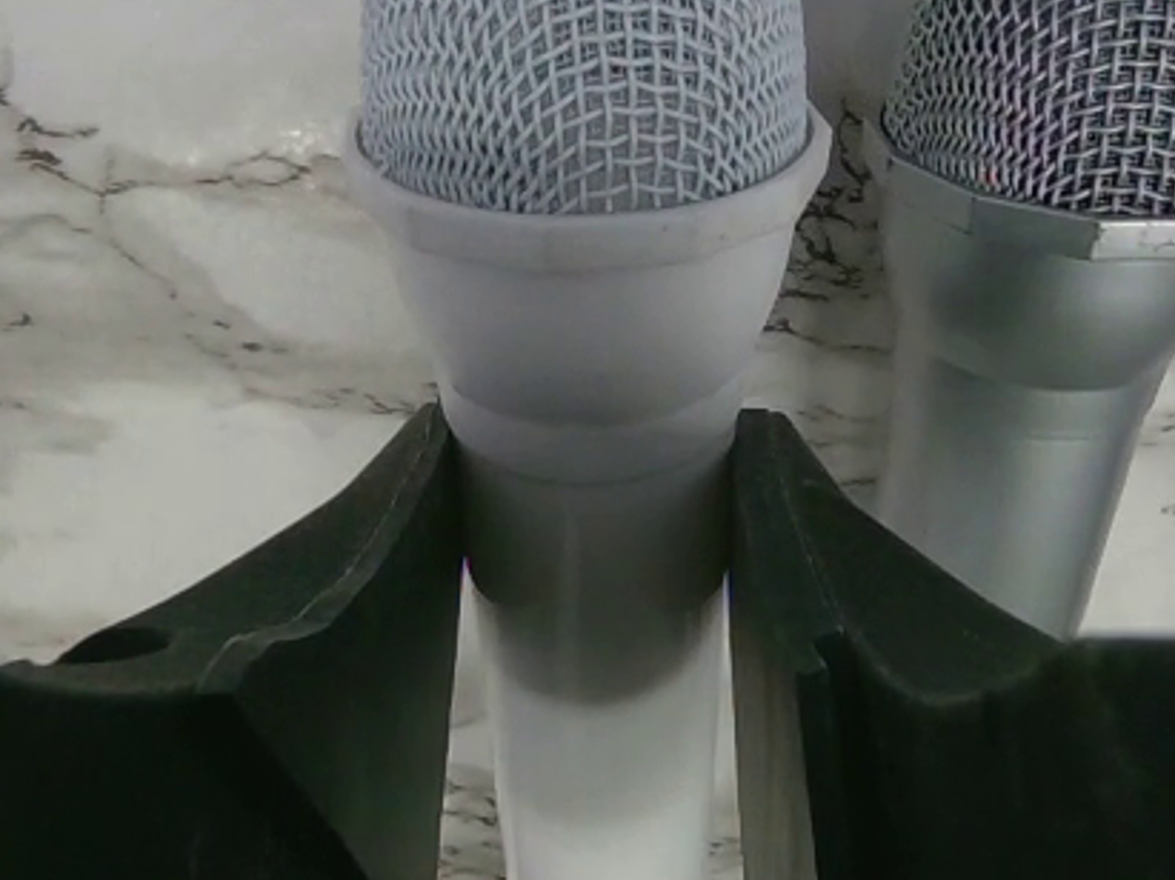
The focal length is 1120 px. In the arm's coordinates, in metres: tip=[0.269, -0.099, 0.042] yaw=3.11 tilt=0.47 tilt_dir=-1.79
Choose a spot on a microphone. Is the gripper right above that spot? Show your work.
Microphone: pixel (1070, 155)
Spot straight below the gripper: (614, 437)
Error right in the image ≈ 0.050 m
Error up in the image ≈ 0.042 m
Image right, in the arm's axes = (cos(yaw), sin(yaw)) = (cos(3.11), sin(3.11)) = (-1.000, 0.032)
Image up, in the arm's axes = (-sin(yaw), cos(yaw)) = (-0.032, -1.000)
Move = error right × image right + error up × image up = 0.050 × (-1.000, 0.032) + 0.042 × (-0.032, -1.000) = (-0.051, -0.040) m
New position = tip + move = (0.269, -0.099) + (-0.051, -0.040) = (0.218, -0.139) m
Distance to move = √((-0.051)² + (-0.040)²) = 0.065 m
Lined up (within 0.02 m)? 0.065 ≥ 0.02, so no
